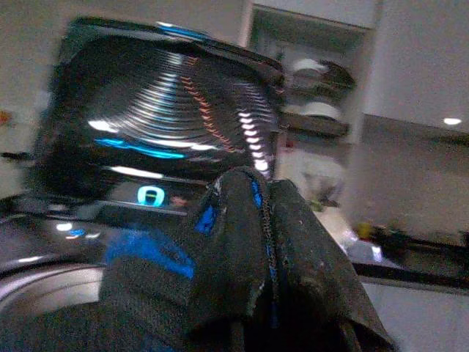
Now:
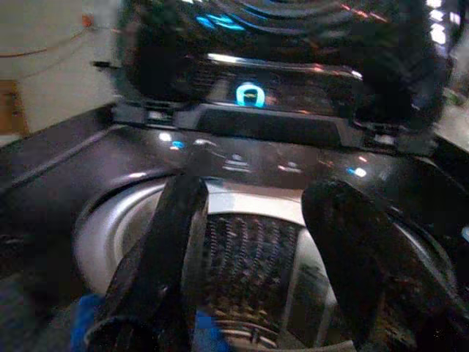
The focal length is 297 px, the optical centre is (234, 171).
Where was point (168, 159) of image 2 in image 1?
[63, 247]
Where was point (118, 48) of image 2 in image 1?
[35, 152]
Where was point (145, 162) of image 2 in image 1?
[39, 248]
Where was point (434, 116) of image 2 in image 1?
hidden
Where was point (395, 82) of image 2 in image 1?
hidden
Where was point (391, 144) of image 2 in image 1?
hidden
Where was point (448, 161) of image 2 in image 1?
hidden
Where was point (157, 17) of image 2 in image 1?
[74, 135]
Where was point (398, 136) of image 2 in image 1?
hidden
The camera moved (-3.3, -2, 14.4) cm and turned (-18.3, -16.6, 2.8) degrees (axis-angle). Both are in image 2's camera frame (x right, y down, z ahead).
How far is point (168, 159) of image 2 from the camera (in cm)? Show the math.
Match in image 1: (63, 247)
Lens distortion: small
With the camera's turn undone = (63, 247) rotated by (18.3, 16.6, -2.8) degrees = (168, 152)
Shift in y = 152 − 159 = -7 px, too small to triangulate
Estimated depth ≈ 46.6 cm
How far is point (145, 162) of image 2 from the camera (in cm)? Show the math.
Match in image 1: (39, 248)
Lens distortion: small
With the camera's turn undone = (39, 248) rotated by (18.3, 16.6, -2.8) degrees = (150, 153)
Shift in y = 153 − 162 = -9 px, too small to triangulate
Estimated depth ≈ 46.1 cm
